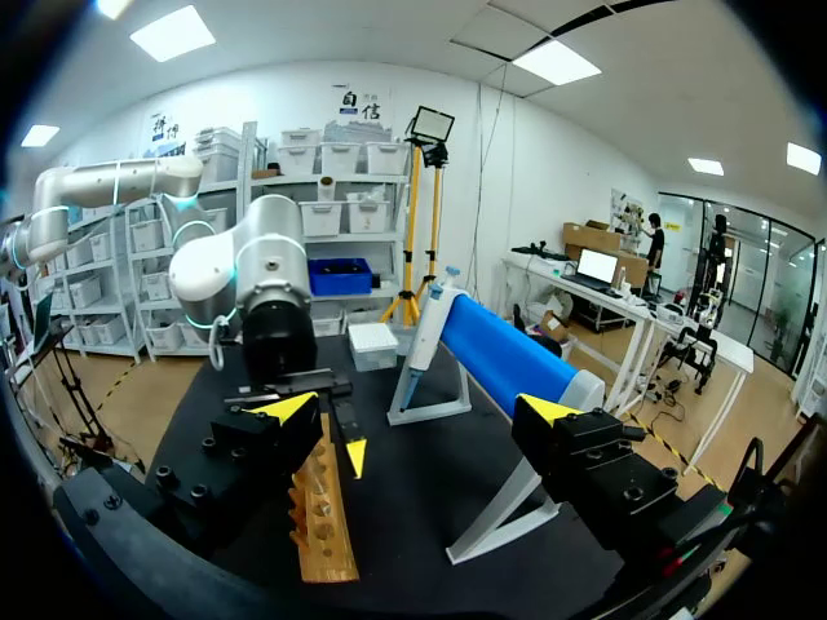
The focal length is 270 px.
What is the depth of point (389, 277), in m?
2.40
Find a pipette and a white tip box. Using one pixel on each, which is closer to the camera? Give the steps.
Pipette: pixel (428, 323), depth ≈ 35.0 cm
White tip box: pixel (375, 341), depth ≈ 64.5 cm
Compare the depths: 35.0 < 64.5
Closer to the camera: pipette
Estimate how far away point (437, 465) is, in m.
0.38
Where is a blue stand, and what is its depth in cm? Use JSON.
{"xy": [499, 357], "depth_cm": 25.0}
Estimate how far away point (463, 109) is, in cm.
218.1
